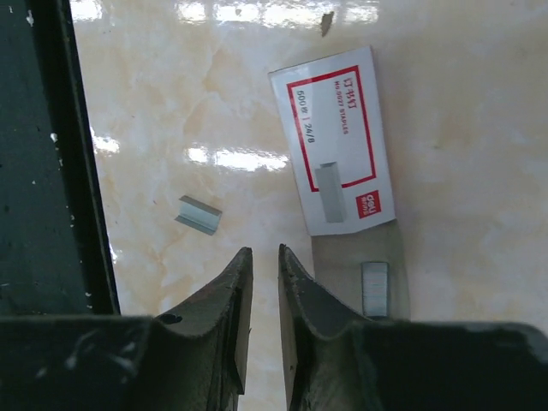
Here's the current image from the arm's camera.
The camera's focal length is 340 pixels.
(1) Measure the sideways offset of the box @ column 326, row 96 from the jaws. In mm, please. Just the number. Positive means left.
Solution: -22
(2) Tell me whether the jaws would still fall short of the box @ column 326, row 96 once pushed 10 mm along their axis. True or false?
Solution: true
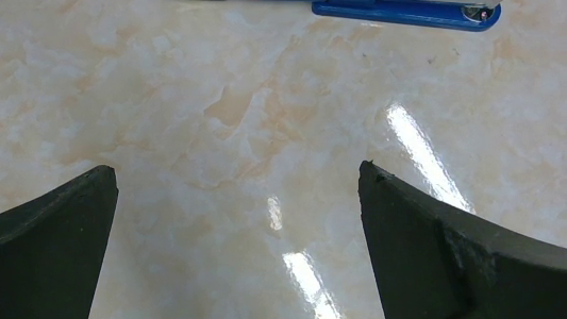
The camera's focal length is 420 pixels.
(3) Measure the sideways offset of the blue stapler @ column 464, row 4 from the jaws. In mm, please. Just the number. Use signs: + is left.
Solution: -183
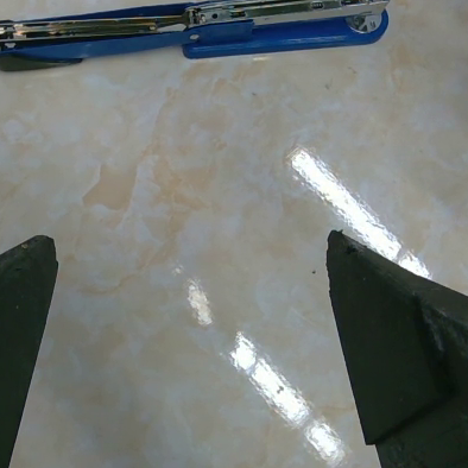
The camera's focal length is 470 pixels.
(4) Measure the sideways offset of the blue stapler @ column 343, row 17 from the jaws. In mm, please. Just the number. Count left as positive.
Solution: -109
